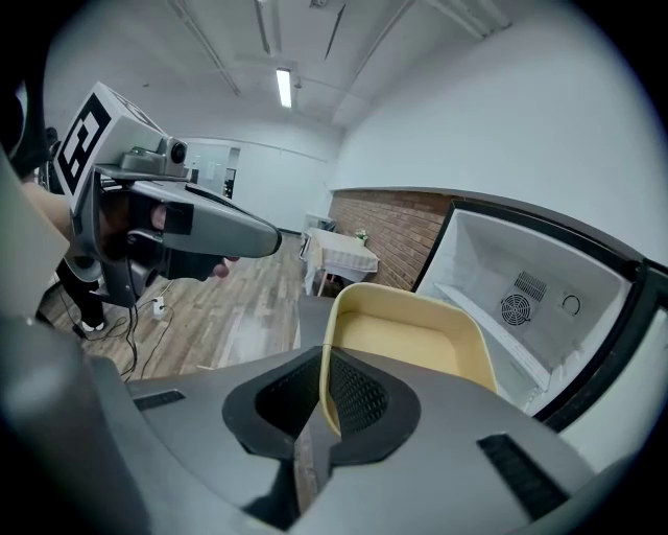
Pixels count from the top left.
Query: Determine whether the tray at (412, 340) or the surface at (422, 177) is closer to the camera. Format: JSON
Result: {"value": "tray at (412, 340)"}
Query: What's the depth to the surface at (430, 229) in inches? Format: JSON
Result: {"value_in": 39.0}
Query: Let me know the depth of the surface at (383, 238). Answer in inches. Format: JSON
Result: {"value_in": 60.0}
Query: Which one is closer up, the surface at (241, 154) or the surface at (405, 240)? Format: JSON
Result: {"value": "surface at (405, 240)"}
Query: Compute the depth of the surface at (407, 188) in camera coordinates. Answer in inches. Format: JSON
Result: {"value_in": 44.4}
Query: Work out how far the surface at (227, 221) is from the camera's viewpoint. Answer in inches. Format: JSON
Result: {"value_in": 3.3}
Query: I'd like to know the distance between the surface at (383, 238) and the tray at (412, 340). Answer in inches. Format: JSON
Result: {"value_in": 58.7}
